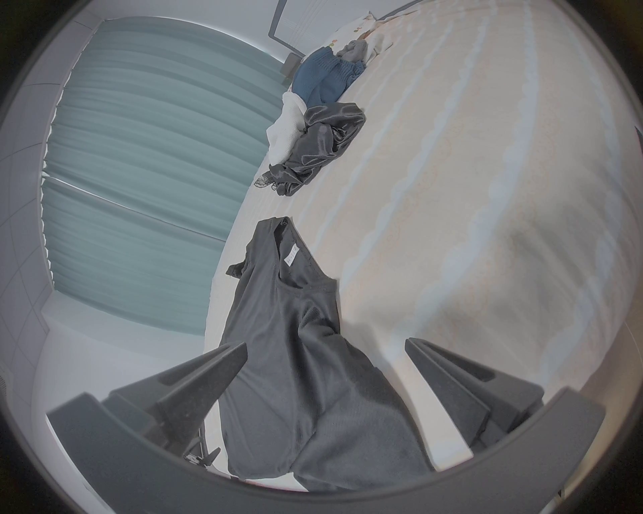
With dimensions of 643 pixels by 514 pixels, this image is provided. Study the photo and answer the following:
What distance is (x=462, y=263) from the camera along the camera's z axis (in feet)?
0.282

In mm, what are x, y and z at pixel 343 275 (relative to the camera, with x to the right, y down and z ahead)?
(22, 18, 167)

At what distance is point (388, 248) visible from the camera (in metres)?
0.134

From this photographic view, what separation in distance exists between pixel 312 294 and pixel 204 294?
7.292 ft

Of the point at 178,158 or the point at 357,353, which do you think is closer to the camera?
the point at 357,353

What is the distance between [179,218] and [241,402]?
1694 millimetres

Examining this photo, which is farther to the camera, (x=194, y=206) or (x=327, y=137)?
(x=194, y=206)

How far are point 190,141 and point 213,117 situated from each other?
0.265 metres

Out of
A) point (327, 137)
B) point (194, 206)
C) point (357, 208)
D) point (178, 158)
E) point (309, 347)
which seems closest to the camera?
point (309, 347)

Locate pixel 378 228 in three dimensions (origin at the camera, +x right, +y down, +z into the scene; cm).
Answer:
(5.1, -2.6, 14.8)

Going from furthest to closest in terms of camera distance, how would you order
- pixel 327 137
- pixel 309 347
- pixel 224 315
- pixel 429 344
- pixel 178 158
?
1. pixel 178 158
2. pixel 224 315
3. pixel 327 137
4. pixel 309 347
5. pixel 429 344

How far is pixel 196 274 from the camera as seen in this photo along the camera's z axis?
1673 millimetres

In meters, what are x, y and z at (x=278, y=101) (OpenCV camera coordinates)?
(-0.361, -1.312, 1.128)

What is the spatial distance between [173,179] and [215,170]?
384 millimetres

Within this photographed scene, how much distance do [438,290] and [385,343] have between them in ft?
0.170

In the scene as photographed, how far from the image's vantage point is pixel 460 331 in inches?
3.02

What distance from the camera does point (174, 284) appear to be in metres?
1.615

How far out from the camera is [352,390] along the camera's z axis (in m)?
0.096

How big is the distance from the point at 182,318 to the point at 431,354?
2.746m

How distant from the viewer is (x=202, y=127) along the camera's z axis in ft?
3.339

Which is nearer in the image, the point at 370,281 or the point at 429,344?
the point at 429,344

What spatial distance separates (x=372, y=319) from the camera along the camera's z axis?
0.415 feet

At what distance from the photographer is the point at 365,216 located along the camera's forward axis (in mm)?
165
